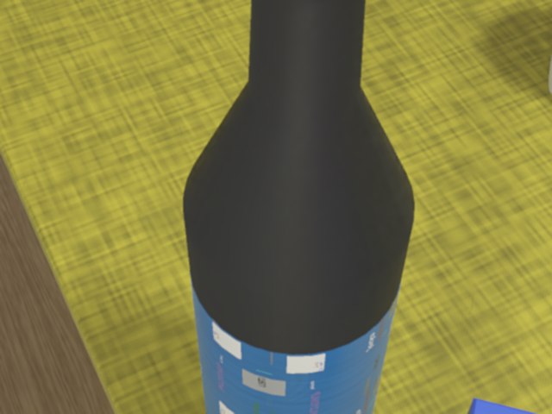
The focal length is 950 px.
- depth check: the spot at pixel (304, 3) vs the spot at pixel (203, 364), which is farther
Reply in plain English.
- Of the spot at pixel (304, 3) and the spot at pixel (203, 364), the one farther from the camera is the spot at pixel (203, 364).
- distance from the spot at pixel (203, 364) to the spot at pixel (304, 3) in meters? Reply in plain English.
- The estimated distance from the spot at pixel (304, 3) to the spot at pixel (203, 364) is 0.185m.
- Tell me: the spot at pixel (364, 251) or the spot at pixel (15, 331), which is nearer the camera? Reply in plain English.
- The nearer to the camera, of the spot at pixel (364, 251) and the spot at pixel (15, 331), is the spot at pixel (364, 251).
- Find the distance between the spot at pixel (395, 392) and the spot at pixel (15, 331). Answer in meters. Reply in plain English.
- The distance from the spot at pixel (395, 392) to the spot at pixel (15, 331) is 0.816m.
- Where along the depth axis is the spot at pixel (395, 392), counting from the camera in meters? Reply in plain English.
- The spot at pixel (395, 392) is at a depth of 0.472m.
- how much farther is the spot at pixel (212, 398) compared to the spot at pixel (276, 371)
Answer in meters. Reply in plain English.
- The spot at pixel (212, 398) is farther from the camera than the spot at pixel (276, 371) by 0.056m.
